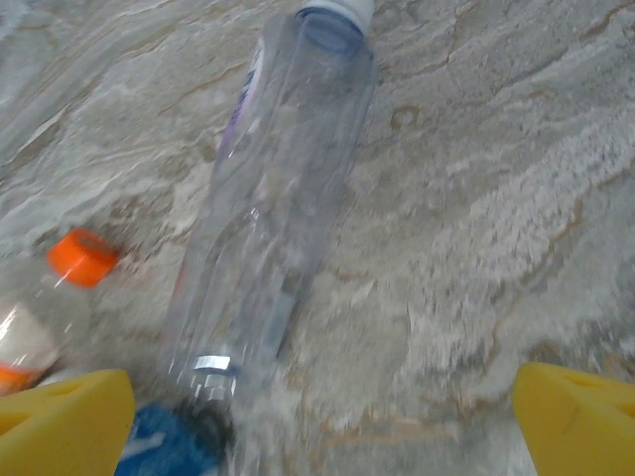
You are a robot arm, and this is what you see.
### Which way would a fan aimed from the orange-capped bottle located at (45, 306) at the white cap located at (360, 19) push the air, right or left as seen by the camera?
right

### Turn the image a quarter turn counterclockwise. Which of the white cap located at (360, 19) or the orange-capped bottle located at (45, 306) would then be further right?
the orange-capped bottle

### Suppose the orange-capped bottle located at (45, 306) stays put and the white cap located at (360, 19) gets nudged toward it. Seen from the camera, does the white cap located at (360, 19) slide left or right?
left

### Reading the picture as a north-up map, is the white cap located at (360, 19) further south than the orange-capped bottle located at (45, 306)?
no

